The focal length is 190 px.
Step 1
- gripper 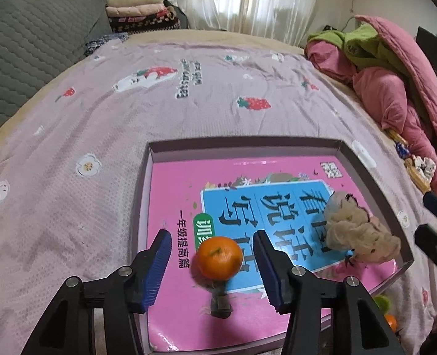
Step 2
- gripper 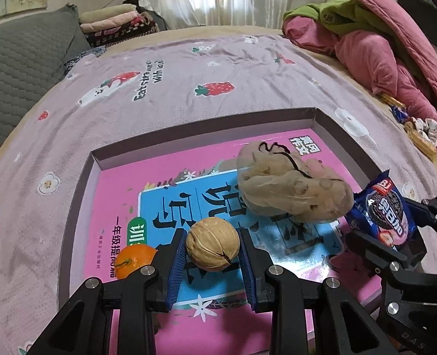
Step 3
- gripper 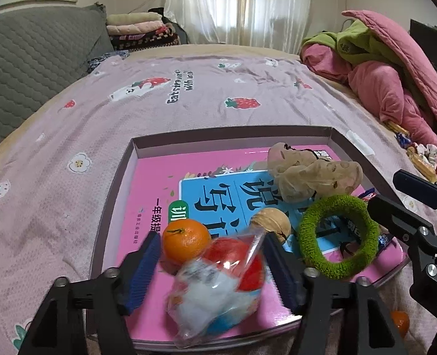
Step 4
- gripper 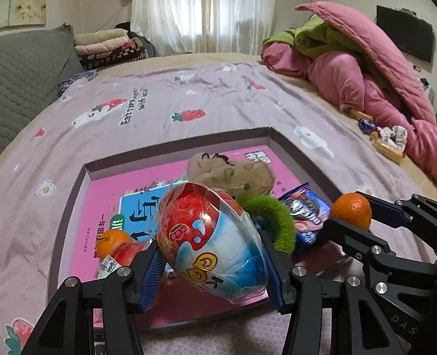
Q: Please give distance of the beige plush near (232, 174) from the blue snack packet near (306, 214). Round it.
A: around 3 inches
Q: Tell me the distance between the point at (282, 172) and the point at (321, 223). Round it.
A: around 4 inches
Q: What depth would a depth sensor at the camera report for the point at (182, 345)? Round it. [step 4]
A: around 4 inches
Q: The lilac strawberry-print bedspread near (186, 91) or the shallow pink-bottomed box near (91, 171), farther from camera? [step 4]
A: the lilac strawberry-print bedspread
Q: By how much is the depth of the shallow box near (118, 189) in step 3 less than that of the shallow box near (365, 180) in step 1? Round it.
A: 2 inches
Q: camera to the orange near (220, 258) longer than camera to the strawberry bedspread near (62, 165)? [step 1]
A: no
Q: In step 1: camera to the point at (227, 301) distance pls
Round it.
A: around 5 inches
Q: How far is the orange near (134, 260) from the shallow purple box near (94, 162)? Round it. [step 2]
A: around 6 inches
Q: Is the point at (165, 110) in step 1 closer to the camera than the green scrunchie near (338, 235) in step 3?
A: no
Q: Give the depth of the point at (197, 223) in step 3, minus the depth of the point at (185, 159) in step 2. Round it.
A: -3 inches
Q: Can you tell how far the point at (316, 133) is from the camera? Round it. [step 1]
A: around 13 inches
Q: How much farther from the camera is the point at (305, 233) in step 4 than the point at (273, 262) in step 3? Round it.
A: 2 inches
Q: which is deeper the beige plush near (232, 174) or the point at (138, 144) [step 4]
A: the point at (138, 144)
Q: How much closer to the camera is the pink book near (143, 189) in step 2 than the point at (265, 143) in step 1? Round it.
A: 3 inches
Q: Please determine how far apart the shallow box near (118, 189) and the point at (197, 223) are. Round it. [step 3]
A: around 4 inches
